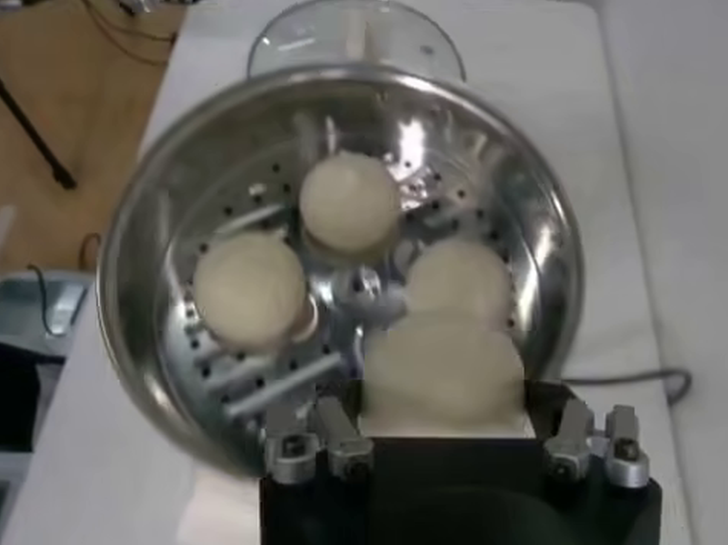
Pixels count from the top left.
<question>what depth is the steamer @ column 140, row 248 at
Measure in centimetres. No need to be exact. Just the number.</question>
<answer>35</answer>
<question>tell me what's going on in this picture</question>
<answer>a black gripper is holding a pale, rounded item over a shiny metal pan with holes in it, where more round pale items are sitting.</answer>
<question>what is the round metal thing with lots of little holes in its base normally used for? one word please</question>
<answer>steaming</answer>
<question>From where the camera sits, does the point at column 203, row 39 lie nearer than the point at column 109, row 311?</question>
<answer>No</answer>
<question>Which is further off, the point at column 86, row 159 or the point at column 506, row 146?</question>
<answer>point at column 86, row 159</answer>
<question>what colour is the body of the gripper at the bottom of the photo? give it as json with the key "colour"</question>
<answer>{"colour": "black"}</answer>
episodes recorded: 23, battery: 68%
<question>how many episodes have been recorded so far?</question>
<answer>23 episodes have been recorded so far.</answer>
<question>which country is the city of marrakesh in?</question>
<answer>marrakesh is in morocco.</answer>
